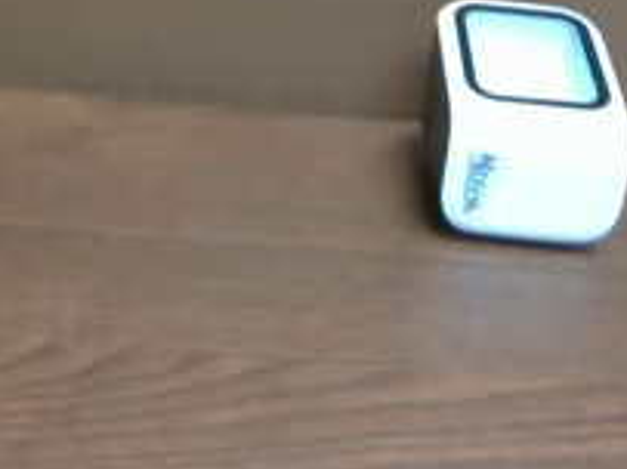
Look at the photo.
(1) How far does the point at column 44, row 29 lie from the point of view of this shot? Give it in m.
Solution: 0.596
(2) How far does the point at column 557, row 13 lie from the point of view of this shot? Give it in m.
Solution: 0.563
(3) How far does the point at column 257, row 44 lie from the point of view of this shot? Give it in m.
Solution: 0.611
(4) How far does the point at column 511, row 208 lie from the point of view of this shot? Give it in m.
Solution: 0.507
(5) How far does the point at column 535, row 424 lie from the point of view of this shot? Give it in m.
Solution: 0.397
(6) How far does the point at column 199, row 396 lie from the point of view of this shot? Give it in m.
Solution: 0.380
